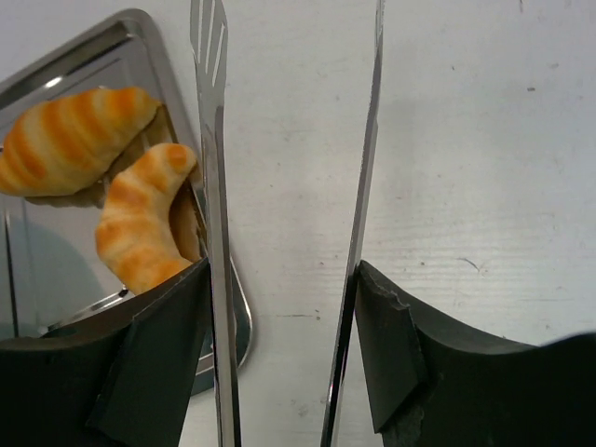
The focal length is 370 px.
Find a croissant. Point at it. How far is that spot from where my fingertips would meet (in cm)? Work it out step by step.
Where the fingertips would meet: at (282, 269), depth ≈ 14.9 cm
Croissant: at (65, 142), depth ≈ 27.6 cm
Forward = object depth − fingertip depth = 27.6 − 14.9 = 12.7 cm
Right of the fingertips ≈ -17.2 cm
Down from the fingertips ≈ -8.3 cm
Total distance = √(forward² + right² + down²) = √(12.7² + (-17.2)² + (-8.3)²) = 22.9 cm
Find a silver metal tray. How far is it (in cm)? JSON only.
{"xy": [57, 283], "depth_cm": 29.3}
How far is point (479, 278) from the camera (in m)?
0.213
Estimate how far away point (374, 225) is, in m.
0.238
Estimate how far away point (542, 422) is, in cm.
4.2
